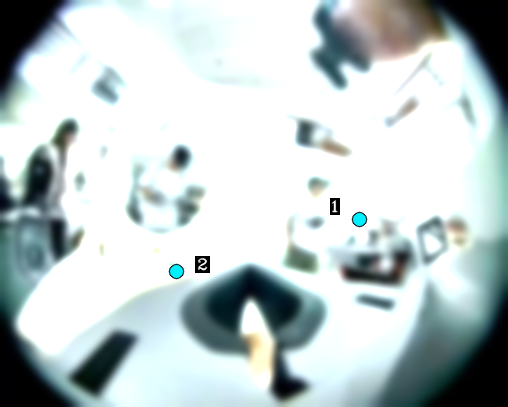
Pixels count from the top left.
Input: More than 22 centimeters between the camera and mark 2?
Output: Yes.
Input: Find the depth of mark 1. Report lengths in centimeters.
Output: 372.7 centimeters.
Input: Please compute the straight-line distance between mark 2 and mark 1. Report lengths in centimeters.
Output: 559.2 centimeters.
